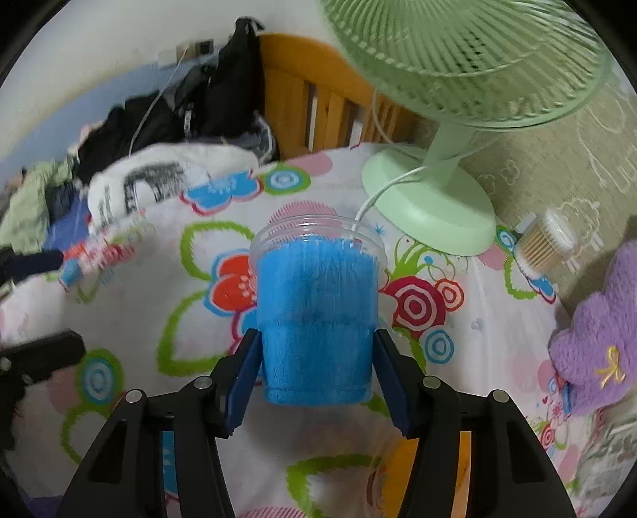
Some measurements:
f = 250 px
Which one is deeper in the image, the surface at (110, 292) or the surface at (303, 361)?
The surface at (110, 292) sits farther back.
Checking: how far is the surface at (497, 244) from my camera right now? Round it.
About 23 centimeters from the camera.
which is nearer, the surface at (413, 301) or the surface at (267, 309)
I'd say the surface at (267, 309).
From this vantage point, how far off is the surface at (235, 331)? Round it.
Depth: 15 centimeters.
